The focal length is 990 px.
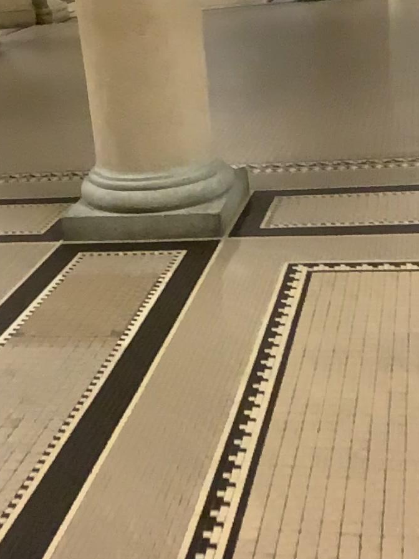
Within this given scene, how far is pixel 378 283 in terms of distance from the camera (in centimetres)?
352

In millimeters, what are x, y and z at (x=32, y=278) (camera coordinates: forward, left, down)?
(3848, 689, -3)

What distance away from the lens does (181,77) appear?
416 cm

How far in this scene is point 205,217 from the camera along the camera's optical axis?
4.28m

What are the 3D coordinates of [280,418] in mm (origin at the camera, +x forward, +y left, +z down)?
(2680, -189, 374)

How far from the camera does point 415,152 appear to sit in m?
4.99

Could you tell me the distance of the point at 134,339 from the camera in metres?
3.27

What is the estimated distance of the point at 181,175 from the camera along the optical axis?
435 cm

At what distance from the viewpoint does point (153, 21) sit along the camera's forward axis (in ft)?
13.1

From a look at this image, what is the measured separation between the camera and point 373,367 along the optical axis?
291 centimetres

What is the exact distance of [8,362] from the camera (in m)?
3.18

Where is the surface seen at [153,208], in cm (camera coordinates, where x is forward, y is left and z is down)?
(431, 24, -31)
